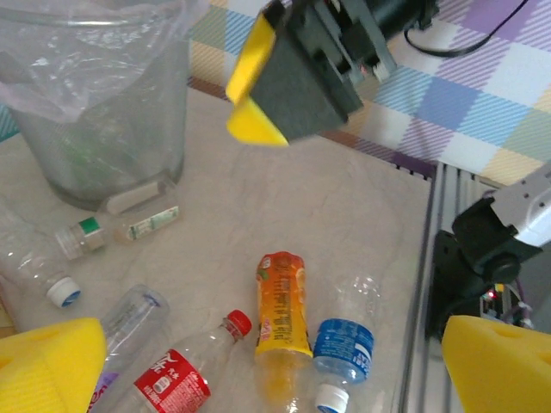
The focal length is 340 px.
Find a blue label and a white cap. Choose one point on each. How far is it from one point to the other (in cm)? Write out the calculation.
Blue label: pixel (345, 340), depth ≈ 35.7 cm
White cap: pixel (64, 292), depth ≈ 38.2 cm
Gap in the image plane ≈ 31.8 cm
Depth gap = 38.2 - 35.7 = 2.5 cm
Distance = √(gap in the image plane² + depth gap²) = √(31.8² + 2.5²) = 31.9 cm
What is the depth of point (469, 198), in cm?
65.5
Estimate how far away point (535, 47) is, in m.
0.541
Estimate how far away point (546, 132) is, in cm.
61.2
